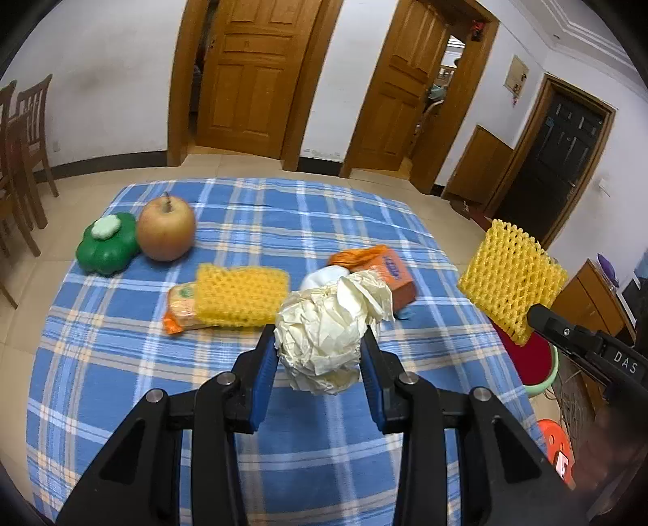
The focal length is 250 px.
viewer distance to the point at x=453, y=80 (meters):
1.5
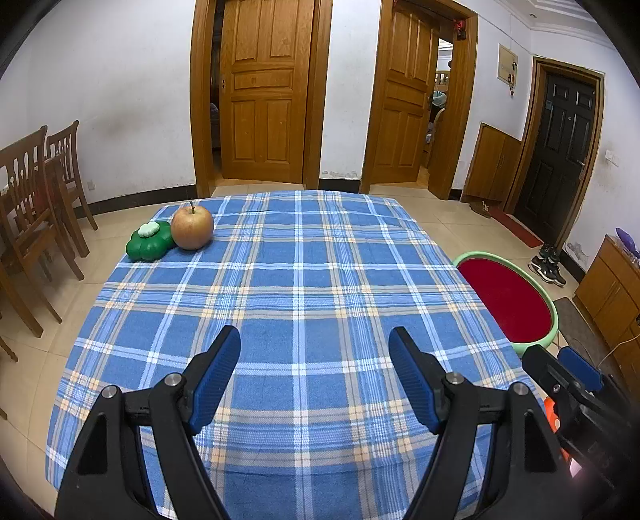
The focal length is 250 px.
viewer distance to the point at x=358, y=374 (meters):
0.2
